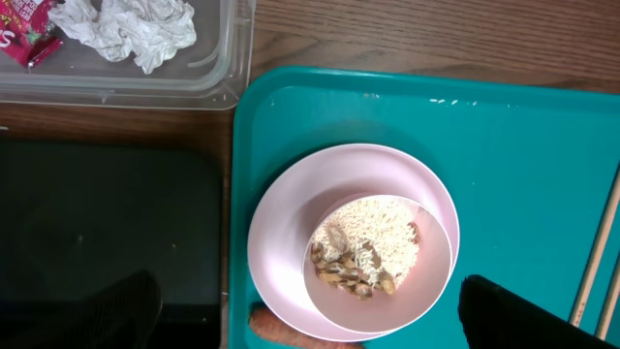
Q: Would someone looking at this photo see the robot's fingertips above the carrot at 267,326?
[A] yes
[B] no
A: [A]
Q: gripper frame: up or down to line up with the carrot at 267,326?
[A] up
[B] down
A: [B]
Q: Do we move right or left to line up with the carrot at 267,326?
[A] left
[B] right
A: [A]
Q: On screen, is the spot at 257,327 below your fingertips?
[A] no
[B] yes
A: [B]
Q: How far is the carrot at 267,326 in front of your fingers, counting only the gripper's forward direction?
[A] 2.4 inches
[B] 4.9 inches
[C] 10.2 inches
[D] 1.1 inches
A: [B]
